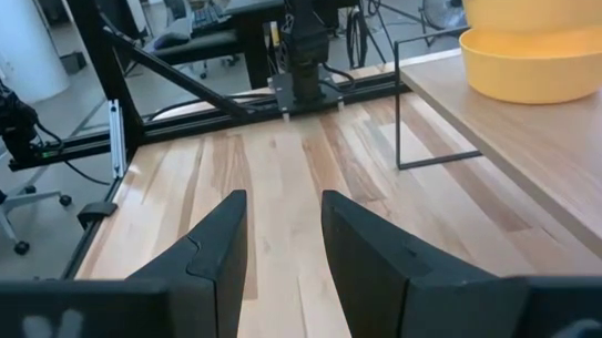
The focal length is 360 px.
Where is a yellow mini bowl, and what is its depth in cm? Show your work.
Position in the image: (528, 68)
Edges: (531, 34), (532, 103)
Size in the image = sqrt((532 - 531)**2 + (103 - 34)**2) = 69 px
Real size ~ 5.6 cm
Distance from the camera = focal length * real size / size in the image = 360 * 5.6 / 69 = 29.2 cm
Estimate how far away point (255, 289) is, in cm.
37.8
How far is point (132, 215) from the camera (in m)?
0.54
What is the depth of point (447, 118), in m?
0.33
